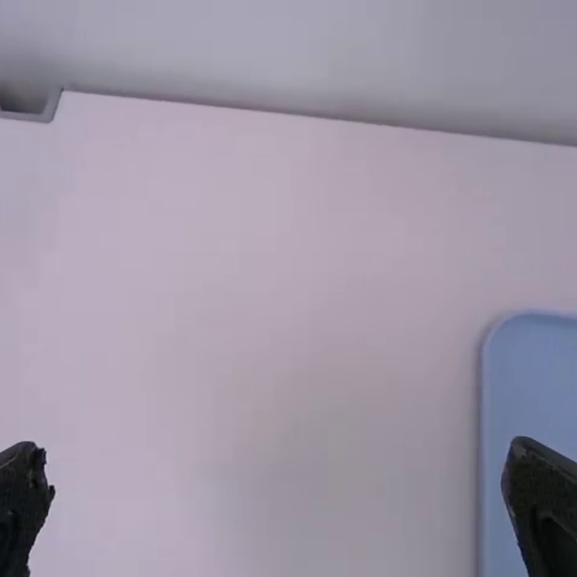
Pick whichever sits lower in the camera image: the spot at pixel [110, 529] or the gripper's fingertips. the spot at pixel [110, 529]
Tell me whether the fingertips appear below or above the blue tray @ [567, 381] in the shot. below
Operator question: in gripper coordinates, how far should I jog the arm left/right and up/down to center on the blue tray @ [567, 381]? right: 18.6 centimeters, down: 10.6 centimeters
